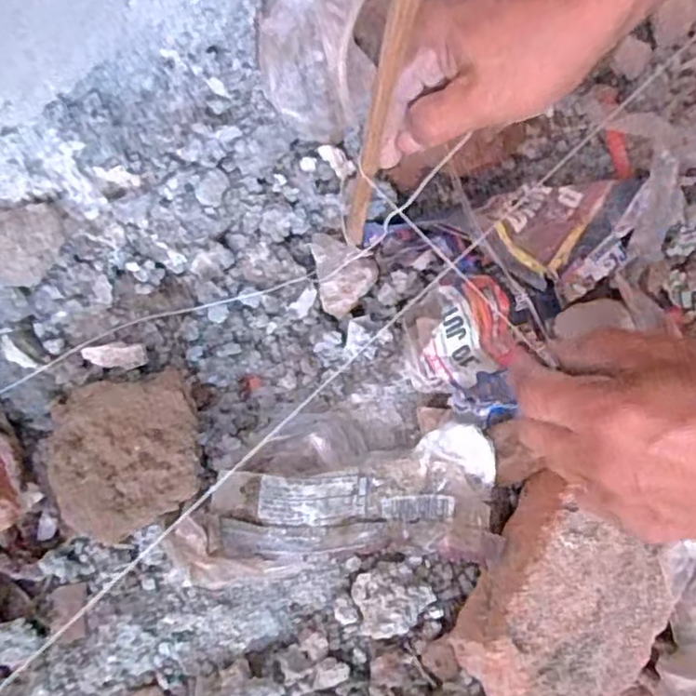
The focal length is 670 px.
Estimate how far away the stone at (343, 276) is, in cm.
43.3
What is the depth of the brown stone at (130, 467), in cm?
35.6
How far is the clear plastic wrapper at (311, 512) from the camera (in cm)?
35.4
